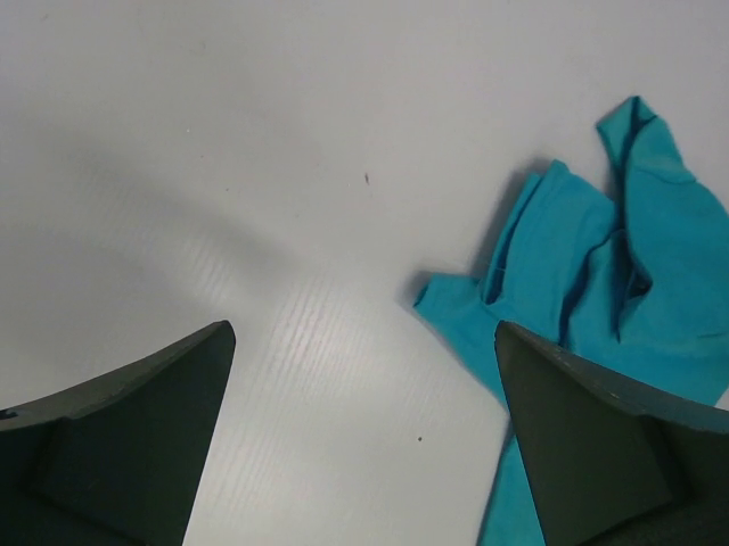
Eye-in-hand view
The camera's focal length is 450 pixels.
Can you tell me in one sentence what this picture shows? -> A crumpled piece of teal fabric lies on a pale, lightly speckled surface, with two dark gripper fingers reaching in from the bottom of the view.
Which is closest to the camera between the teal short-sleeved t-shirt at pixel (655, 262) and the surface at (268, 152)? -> The surface at (268, 152)
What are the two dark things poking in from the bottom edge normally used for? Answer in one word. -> Gripping
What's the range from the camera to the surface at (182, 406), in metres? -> 0.111 m
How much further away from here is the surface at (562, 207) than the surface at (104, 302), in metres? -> 0.106 m
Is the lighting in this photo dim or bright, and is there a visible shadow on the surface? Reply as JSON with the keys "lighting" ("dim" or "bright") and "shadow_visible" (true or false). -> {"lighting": "dim", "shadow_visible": true}
